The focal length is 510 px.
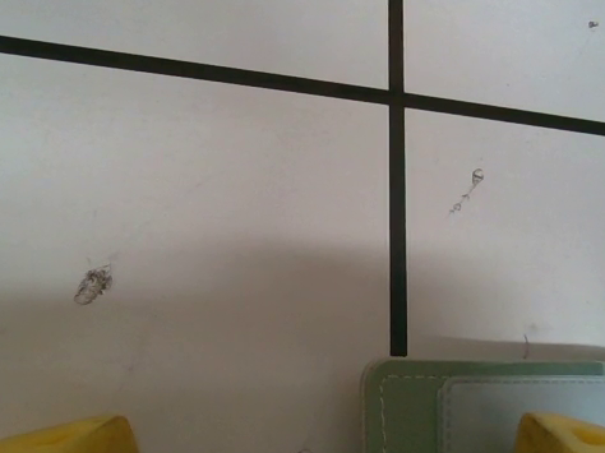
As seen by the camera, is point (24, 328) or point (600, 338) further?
point (600, 338)

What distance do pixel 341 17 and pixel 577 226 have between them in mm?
77

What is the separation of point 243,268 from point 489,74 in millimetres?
80

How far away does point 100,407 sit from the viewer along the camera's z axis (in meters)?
0.093

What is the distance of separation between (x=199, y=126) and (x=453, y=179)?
5.9cm

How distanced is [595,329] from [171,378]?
97mm

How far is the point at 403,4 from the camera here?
129mm

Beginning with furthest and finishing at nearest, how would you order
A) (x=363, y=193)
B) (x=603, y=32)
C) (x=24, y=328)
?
(x=603, y=32)
(x=363, y=193)
(x=24, y=328)

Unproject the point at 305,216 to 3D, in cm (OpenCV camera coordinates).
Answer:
(0.1, -0.2, 11.0)

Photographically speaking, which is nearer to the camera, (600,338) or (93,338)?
(93,338)

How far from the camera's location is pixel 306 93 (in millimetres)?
118

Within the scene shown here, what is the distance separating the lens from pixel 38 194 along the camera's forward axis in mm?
101

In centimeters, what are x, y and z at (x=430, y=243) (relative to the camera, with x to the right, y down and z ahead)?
(2.9, 0.4, 11.4)

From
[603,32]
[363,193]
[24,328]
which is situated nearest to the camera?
[24,328]

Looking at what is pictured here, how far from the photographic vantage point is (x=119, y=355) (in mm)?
96

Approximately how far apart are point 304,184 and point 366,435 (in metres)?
0.054

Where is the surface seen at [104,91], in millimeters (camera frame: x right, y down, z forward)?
(-42, -28, 109)

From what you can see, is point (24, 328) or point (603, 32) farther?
point (603, 32)

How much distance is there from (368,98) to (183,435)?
84mm

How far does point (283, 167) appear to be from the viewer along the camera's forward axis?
11.2 cm

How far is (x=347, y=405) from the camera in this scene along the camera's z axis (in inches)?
3.98

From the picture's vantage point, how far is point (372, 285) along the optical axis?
10.9 cm

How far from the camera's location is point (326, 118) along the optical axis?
0.117 meters
